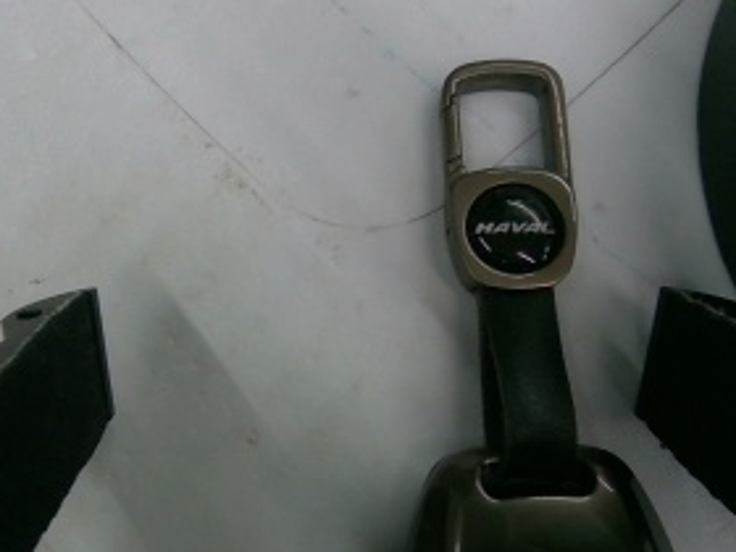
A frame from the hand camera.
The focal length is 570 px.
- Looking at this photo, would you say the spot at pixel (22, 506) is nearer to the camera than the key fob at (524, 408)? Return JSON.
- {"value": true}
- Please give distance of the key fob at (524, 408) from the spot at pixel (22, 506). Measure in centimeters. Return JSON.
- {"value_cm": 6.9}
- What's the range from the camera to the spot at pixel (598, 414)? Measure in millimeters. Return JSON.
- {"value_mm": 99}
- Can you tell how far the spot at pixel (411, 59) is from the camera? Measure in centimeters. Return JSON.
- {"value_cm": 11.2}
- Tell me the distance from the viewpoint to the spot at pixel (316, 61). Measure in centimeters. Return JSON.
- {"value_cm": 11.2}
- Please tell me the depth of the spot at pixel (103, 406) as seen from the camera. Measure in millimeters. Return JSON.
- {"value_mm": 94}
